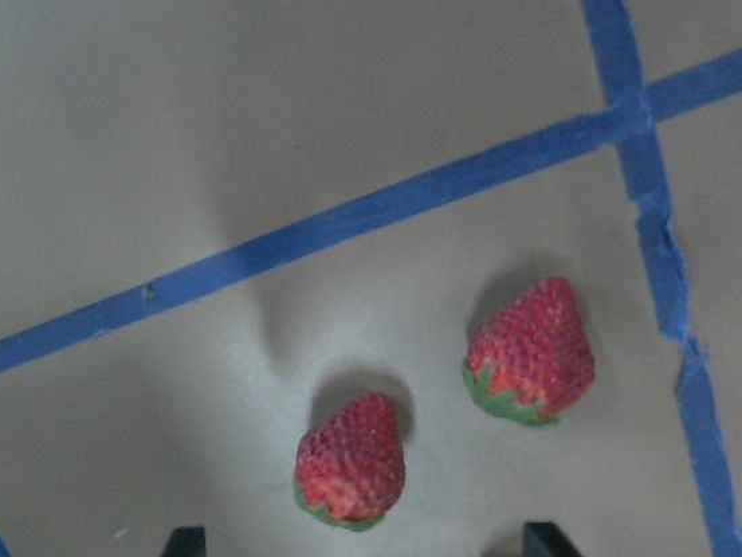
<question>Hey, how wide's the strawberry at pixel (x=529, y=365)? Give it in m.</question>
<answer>0.032</answer>
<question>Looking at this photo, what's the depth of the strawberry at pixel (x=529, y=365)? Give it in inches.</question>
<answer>6.0</answer>
